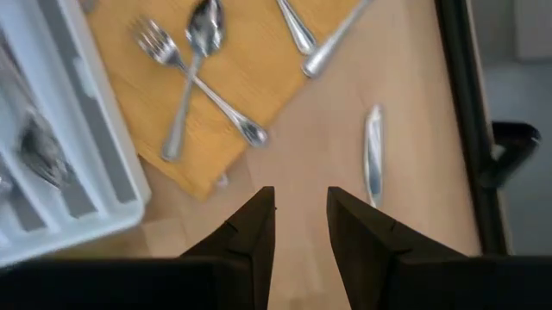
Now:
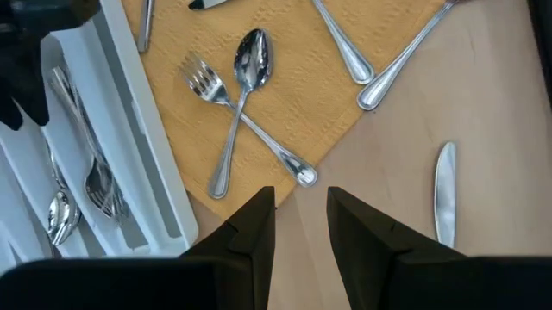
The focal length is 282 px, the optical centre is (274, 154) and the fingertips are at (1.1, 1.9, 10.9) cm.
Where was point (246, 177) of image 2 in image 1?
[199, 140]
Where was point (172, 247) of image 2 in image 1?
[123, 214]
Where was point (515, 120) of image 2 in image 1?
[424, 87]
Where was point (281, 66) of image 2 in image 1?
[233, 32]
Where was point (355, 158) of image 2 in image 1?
[301, 121]
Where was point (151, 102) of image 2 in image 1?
[99, 62]
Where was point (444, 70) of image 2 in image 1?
[372, 44]
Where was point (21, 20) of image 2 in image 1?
out of view
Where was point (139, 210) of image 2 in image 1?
[85, 175]
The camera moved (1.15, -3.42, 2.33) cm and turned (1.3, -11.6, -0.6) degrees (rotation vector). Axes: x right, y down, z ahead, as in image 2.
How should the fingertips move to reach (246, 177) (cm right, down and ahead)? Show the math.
Match in image 1: (199, 140)
Lens distortion: small
With the camera's turn undone = (199, 140) rotated by (-1.3, 11.6, 0.6) degrees = (258, 146)
Disparity in y = 146 − 177 = -31 px
Pixels from centre = 146 − 154 = -8 px
Depth = (focal length × move down − pixels from centre × move ahead) / disparity = (282 × (-3.42) − (-8) × 2.33) / (-31) = (-964.44 − (-18.64)) / (-31) = -945.8 / (-31) = 30.5 cm
Right of the camera = (x − centre x) × depth / focal length = (246 − 274) × 30.5 / 282 = -3.0 cm
Down from the camera = (y − centre y) × depth / focal length = (177 − 154) × 30.5 / 282 = 2.5 cm
From the fingertips = (right, down, depth) − fingertips = (-3.0, 2.5, 30.5) − (1.1, 1.9, 10.9) = (-4.1, 0.6, 19.6) cm
If I closed now, would that point be between the fingertips? no
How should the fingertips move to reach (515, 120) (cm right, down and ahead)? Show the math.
Match in image 1: (424, 87)
Lens distortion: small
With the camera's turn undone = (424, 87) rotated by (-1.3, 11.6, 0.6) degrees = (507, 87)
Disparity in y = 87 − 120 = -33 px
Pixels from centre = 87 − 154 = -67 px
Depth = (focal length × move down − pixels from centre × move ahead) / disparity = (282 × (-3.42) − (-67) × 2.33) / (-33) = (-964.44 − (-156.11)) / (-33) = -808.33 / (-33) = 24.5 cm
Right of the camera ≈ 21.3 cm
Down from the camera ≈ -2.9 cm
From the fingertips = (right, down, depth) − fingertips = (21.3, -2.9, 24.5) − (1.1, 1.9, 10.9) = (20.2, -4.8, 13.6) cm
If I closed now, would that point be between the fingertips? no
